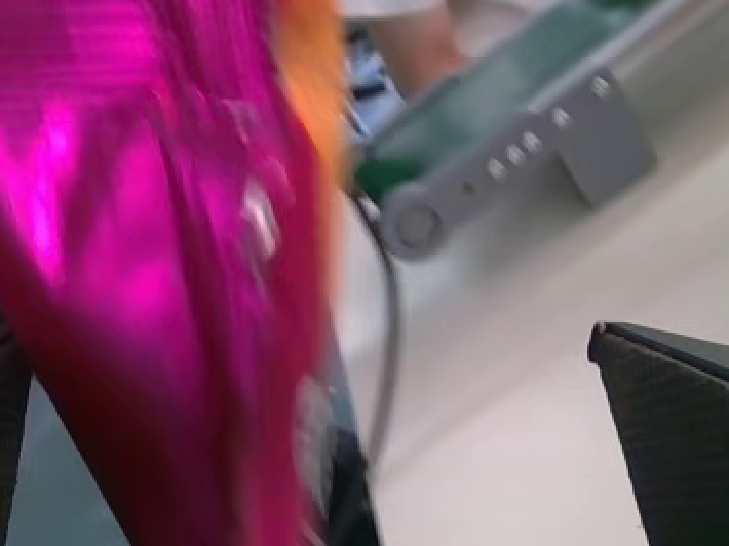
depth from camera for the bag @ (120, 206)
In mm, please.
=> about 89 mm
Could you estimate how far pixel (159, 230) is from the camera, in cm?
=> about 8.9 cm
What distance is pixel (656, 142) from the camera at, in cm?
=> about 44.0 cm
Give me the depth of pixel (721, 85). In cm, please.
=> about 44.0 cm
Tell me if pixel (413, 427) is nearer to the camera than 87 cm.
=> yes
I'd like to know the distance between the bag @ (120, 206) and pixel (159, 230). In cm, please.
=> about 0.6 cm
